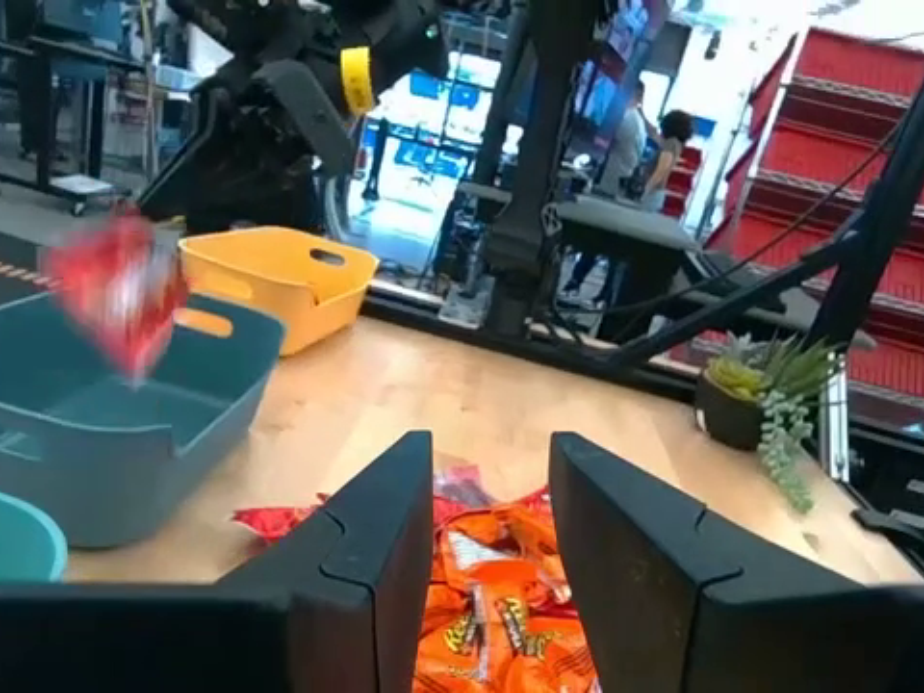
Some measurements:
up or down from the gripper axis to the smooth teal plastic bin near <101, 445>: down
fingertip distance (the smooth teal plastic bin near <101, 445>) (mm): 230
